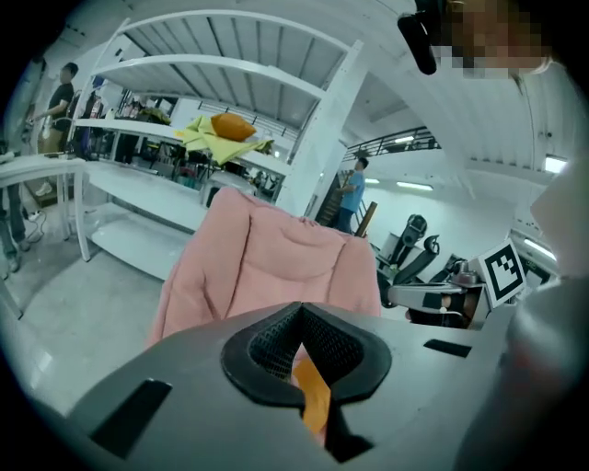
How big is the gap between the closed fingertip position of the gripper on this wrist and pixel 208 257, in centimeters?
29.5

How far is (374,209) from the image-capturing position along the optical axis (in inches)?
135.95

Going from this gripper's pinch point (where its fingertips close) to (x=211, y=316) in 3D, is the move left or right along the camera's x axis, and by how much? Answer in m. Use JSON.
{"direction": "left", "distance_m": 0.230}

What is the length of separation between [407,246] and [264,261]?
3.481 meters

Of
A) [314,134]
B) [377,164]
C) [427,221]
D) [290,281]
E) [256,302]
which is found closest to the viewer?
[256,302]

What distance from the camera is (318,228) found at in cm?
51.2

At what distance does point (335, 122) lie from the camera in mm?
922

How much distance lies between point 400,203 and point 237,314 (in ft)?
15.415

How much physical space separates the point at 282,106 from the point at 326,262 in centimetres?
100.3

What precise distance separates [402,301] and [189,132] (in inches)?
34.38

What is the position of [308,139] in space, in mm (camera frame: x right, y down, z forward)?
(76, -732, 941)

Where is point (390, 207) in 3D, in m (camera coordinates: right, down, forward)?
(2.888, -0.866, 3.879)

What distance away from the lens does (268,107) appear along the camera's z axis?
77.7 centimetres

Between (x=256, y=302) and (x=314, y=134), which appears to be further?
(x=314, y=134)

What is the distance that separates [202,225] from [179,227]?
1.568 feet

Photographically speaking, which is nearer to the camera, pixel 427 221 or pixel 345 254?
pixel 345 254

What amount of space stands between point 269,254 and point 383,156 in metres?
4.362

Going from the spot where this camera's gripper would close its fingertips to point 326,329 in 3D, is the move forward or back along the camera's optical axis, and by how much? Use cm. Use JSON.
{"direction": "back", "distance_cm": 3.5}

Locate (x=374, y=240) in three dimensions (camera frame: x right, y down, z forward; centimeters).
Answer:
(244.6, 18.4, 420.2)

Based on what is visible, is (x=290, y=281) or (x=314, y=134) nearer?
(x=290, y=281)

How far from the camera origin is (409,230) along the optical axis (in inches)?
96.58

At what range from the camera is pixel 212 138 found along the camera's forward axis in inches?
18.34

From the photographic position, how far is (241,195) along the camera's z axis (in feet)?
1.417

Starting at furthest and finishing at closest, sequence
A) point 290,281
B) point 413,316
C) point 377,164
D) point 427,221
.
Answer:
point 377,164, point 427,221, point 290,281, point 413,316

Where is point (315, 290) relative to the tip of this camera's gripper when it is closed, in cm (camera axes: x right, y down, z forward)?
(5.3, 15.1, 38.1)

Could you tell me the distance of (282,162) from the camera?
578 millimetres

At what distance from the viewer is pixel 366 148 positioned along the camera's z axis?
392.0cm
